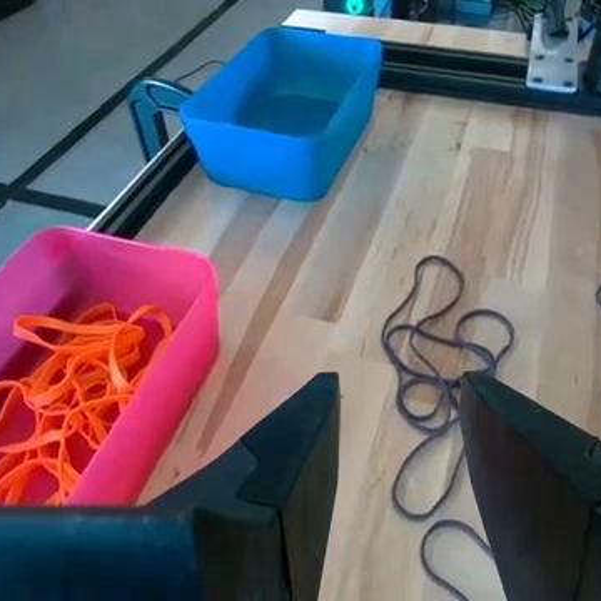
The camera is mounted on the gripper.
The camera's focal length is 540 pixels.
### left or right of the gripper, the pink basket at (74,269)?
Should be left.

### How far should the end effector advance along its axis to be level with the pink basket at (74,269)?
Roughly 24.6 centimetres ahead of the tips.

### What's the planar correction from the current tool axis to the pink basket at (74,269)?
Move the gripper 19.9 centimetres left and 4.4 centimetres down.

